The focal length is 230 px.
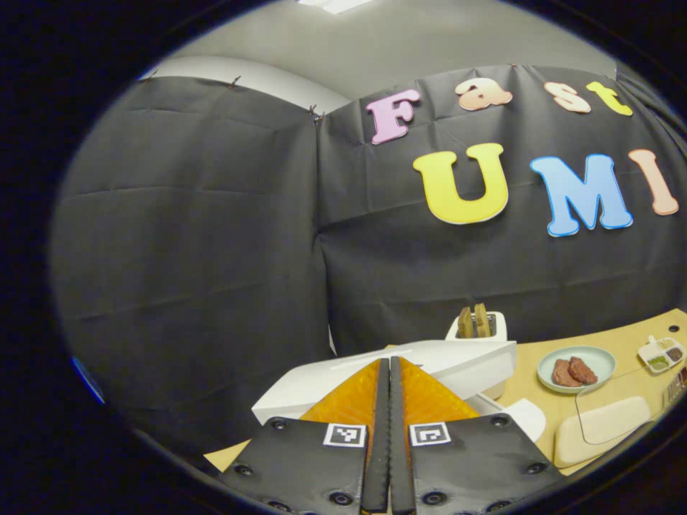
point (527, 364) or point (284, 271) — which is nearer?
point (527, 364)

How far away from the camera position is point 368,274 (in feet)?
3.007

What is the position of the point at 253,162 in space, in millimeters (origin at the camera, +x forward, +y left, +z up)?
(868, 411, 463)

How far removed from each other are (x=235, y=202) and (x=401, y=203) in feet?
2.099

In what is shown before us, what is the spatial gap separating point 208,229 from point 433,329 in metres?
0.893

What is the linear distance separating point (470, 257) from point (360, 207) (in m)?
0.511

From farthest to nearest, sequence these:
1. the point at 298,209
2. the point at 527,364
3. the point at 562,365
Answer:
1. the point at 298,209
2. the point at 527,364
3. the point at 562,365

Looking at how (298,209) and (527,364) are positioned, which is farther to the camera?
(298,209)

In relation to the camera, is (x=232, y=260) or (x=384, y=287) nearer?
(x=232, y=260)

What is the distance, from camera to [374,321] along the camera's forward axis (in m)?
0.903

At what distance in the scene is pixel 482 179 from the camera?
616 millimetres

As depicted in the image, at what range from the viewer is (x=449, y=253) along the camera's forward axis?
69.9 cm

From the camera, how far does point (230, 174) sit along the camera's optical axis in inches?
30.58

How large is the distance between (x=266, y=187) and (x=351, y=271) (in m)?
0.555

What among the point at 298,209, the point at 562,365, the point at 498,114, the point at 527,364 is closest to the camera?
the point at 562,365

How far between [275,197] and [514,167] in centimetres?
94.4

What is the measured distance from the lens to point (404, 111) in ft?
2.666

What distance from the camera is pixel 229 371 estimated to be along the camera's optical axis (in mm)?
655

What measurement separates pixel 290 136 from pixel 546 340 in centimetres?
152.4

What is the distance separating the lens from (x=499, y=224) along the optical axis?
23.12 inches

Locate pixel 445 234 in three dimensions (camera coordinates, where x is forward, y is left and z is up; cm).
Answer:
(70.6, -33.9, 8.8)

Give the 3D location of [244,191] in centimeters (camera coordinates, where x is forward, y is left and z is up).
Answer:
(82.8, 41.0, 29.5)

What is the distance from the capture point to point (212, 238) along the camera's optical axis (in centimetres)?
71.1
